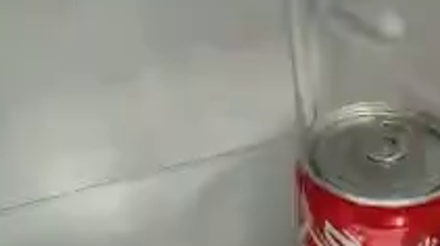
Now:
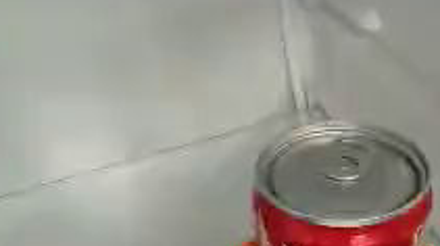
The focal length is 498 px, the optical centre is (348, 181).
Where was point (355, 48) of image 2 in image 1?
[371, 57]
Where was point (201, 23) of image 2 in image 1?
[204, 32]
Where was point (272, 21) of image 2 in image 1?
[280, 32]
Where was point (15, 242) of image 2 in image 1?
out of view
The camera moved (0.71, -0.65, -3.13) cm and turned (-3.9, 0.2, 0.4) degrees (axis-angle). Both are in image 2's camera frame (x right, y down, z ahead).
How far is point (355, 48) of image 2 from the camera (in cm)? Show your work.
In image 1: (371, 57)
Lens distortion: small
With the camera's turn undone = (371, 57) rotated by (3.9, -0.2, -0.4) degrees = (369, 20)
Disparity in y = 20 - 48 = -28 px
Pixels from centre = 20 - 181 = -161 px
Depth = (focal length * move down - pixels from centre * move ahead) / disparity = (498 * (-0.65) - (-161) * (-3.13)) / (-28) = (-323.7 - 503.93) / (-28) = -827.63 / (-28) = 29.6 cm
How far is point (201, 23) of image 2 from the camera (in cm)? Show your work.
In image 1: (204, 32)
Lens distortion: small
With the camera's turn undone = (204, 32) rotated by (3.9, -0.2, -0.4) degrees = (198, -5)
Disparity in y = -5 - 23 = -28 px
Pixels from centre = -5 - 181 = -186 px
Depth = (focal length * move down - pixels from centre * move ahead) / disparity = (498 * (-0.65) - (-186) * (-3.13)) / (-28) = (-323.7 - 582.18) / (-28) = -905.88 / (-28) = 32.4 cm
